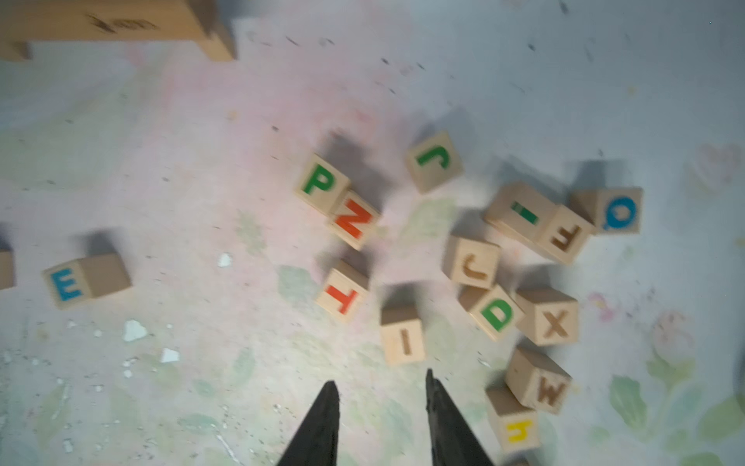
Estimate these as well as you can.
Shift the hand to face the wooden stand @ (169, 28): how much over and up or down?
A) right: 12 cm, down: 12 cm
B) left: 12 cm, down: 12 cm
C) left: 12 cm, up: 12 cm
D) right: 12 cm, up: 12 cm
C) left: 12 cm, up: 12 cm
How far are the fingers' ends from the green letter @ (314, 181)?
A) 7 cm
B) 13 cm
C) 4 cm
B) 13 cm
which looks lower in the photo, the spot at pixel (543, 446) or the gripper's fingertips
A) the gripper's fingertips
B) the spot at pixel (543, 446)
B) the spot at pixel (543, 446)
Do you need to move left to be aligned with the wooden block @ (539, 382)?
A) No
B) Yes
A) No
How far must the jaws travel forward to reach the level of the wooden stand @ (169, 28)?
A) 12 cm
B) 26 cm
A) 12 cm
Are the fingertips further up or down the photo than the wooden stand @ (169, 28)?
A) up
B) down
B) down
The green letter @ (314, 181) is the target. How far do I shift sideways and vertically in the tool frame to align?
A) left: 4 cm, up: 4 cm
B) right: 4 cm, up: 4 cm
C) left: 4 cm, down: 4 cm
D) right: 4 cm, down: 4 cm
A) left: 4 cm, up: 4 cm
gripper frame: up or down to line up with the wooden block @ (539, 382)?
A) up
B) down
B) down
